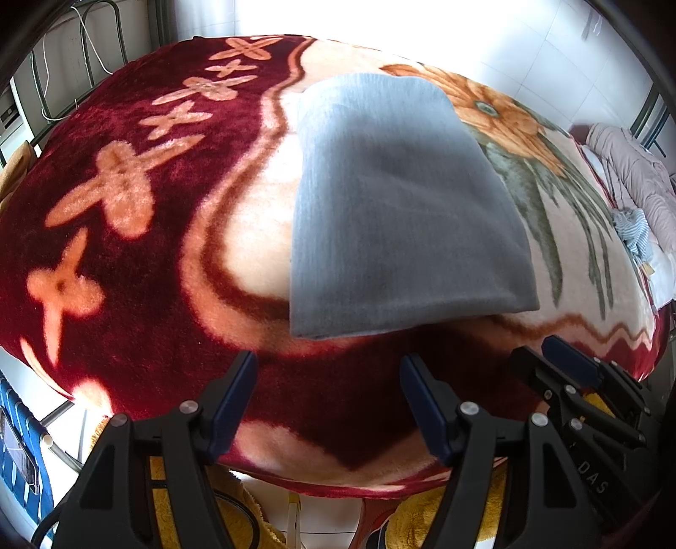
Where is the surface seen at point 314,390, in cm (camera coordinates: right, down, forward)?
(-0.7, 5.5, 13.3)

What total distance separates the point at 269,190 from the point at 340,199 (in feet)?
0.26

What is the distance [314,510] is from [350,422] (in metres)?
0.46

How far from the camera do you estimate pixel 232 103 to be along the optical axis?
25.8 centimetres

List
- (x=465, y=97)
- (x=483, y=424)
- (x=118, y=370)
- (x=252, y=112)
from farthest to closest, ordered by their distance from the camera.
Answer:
(x=465, y=97) > (x=252, y=112) > (x=118, y=370) > (x=483, y=424)

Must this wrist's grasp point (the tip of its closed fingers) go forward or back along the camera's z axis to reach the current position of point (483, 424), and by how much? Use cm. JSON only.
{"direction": "back", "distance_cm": 6.8}

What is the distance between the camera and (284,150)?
206 mm

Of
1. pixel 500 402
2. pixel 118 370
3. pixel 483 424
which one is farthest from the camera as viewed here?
pixel 500 402

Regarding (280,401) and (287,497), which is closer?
(280,401)

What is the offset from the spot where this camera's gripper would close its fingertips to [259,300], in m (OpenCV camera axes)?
(-0.038, -0.028, 0.011)

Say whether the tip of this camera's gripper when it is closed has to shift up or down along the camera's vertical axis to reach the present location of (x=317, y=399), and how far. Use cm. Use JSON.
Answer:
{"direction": "down", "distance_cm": 2.5}

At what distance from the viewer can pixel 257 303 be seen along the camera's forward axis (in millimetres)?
141

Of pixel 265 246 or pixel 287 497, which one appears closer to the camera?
pixel 265 246

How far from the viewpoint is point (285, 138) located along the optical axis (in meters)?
0.22

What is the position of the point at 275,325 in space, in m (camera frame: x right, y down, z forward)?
(-0.028, 0.020, 0.138)

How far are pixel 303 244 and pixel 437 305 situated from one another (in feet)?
0.23

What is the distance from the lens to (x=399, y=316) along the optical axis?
0.373 feet

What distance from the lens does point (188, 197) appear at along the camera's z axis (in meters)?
0.17

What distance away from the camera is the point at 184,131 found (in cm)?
21.7

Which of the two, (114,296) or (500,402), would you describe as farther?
(500,402)

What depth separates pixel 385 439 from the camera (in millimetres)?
135

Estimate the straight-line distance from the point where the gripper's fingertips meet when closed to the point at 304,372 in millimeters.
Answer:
16

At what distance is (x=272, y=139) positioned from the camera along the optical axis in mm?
214

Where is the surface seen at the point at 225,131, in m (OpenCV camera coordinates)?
(-0.106, -0.163, 0.219)

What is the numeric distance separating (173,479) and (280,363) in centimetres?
9.2

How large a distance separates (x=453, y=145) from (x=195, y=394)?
0.789 ft

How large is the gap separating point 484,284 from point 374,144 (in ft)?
0.35
